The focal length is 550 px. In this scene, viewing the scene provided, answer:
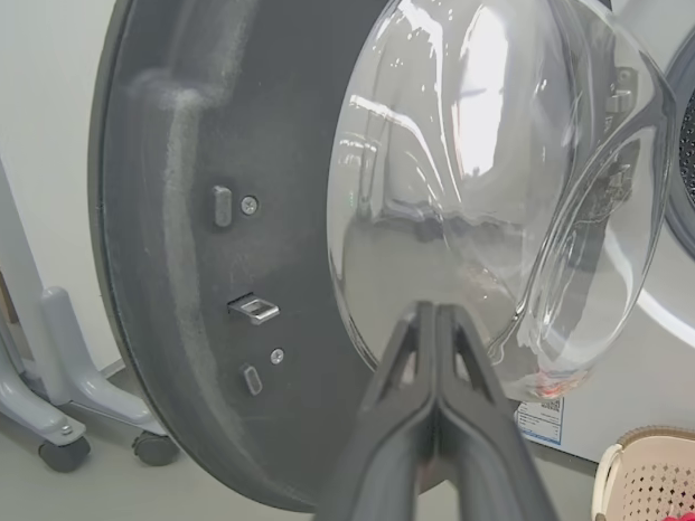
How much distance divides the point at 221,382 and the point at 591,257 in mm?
237

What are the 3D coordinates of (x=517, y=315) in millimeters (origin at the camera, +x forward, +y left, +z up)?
(288, -92, -32)

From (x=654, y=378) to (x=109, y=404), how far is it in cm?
77.2

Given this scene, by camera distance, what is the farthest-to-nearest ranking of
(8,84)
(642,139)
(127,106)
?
(8,84) > (642,139) > (127,106)

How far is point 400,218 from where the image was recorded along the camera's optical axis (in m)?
0.261

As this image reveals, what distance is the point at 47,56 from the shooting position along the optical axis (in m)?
0.774

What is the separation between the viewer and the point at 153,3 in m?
0.213

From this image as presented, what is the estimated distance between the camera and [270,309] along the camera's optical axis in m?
0.234

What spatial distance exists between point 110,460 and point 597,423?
684mm

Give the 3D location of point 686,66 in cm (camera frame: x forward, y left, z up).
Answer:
(47.2, -31.9, 18.5)

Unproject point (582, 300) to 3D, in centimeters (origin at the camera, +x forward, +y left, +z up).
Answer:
(33.5, -15.2, -2.7)

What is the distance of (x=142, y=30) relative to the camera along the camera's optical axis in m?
0.213

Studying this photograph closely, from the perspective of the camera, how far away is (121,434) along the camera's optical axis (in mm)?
888

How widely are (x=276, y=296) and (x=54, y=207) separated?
27.74 inches

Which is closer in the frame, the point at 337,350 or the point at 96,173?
the point at 96,173

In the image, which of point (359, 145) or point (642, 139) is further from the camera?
point (642, 139)

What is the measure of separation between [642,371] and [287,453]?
489 millimetres

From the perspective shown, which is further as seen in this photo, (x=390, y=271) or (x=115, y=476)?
(x=115, y=476)

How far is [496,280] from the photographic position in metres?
0.277

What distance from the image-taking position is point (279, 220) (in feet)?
0.799

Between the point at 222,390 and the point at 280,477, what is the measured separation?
0.066 meters

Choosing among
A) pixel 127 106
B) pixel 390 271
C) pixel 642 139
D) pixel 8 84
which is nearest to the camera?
pixel 127 106

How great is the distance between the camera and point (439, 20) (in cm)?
26.4
